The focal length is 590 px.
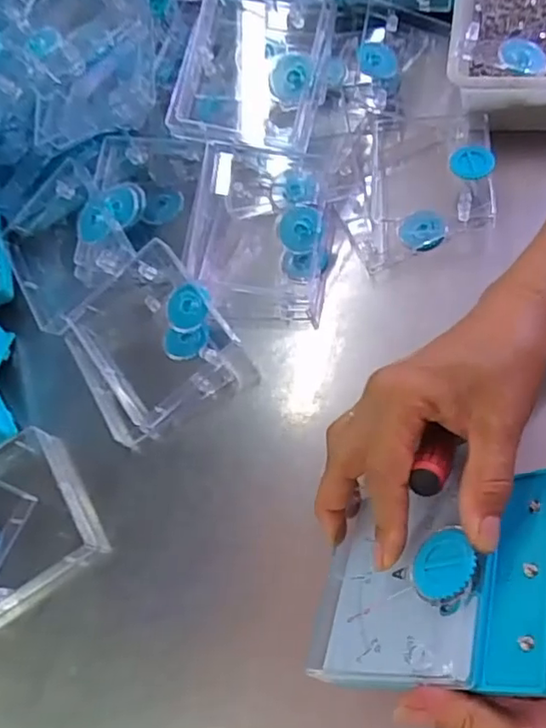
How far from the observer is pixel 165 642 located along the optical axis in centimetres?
34.8

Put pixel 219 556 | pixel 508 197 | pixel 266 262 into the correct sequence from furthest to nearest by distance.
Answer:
pixel 266 262 > pixel 508 197 > pixel 219 556

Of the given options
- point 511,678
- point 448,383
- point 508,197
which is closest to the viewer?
point 511,678

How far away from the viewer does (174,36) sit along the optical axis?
0.524m

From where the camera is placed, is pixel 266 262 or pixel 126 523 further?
pixel 266 262

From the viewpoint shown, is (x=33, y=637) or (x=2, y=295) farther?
(x=2, y=295)

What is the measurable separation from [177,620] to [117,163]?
13.45 inches

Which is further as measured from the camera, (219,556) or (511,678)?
(219,556)

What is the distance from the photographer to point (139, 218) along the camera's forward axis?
500 mm

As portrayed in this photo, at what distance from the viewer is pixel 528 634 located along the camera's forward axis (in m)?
0.208

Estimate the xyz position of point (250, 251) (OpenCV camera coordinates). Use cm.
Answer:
(-0.8, -8.1, 48.5)

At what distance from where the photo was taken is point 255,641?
0.332 m

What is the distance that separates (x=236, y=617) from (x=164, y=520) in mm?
79

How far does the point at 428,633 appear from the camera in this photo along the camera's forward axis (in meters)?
0.233

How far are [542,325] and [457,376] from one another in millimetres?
49

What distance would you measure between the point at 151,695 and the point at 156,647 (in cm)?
2.5

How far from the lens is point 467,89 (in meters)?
0.409

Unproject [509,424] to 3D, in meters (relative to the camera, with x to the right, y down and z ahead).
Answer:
(0.104, 0.028, 0.239)

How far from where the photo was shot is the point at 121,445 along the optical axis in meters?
0.420

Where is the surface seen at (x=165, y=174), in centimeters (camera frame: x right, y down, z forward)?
(-7.1, -13.9, 50.5)

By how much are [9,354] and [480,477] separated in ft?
1.215

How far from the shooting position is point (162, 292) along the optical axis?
474mm

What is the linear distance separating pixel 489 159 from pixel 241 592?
0.330 meters
